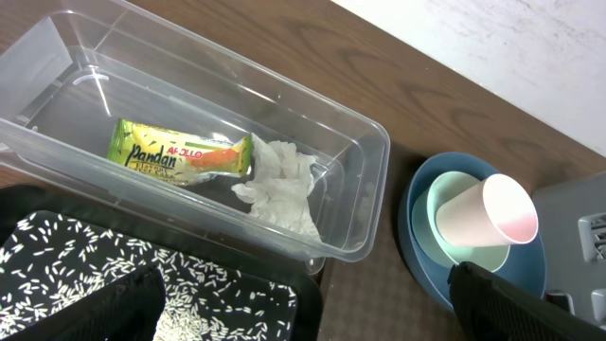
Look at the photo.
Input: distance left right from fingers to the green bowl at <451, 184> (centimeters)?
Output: Right: 17.6 centimetres
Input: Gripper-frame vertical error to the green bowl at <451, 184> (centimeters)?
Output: Down: 10.4 centimetres
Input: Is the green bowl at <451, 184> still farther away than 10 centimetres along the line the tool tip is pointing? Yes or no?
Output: Yes
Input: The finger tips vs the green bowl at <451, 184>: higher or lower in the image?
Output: Lower
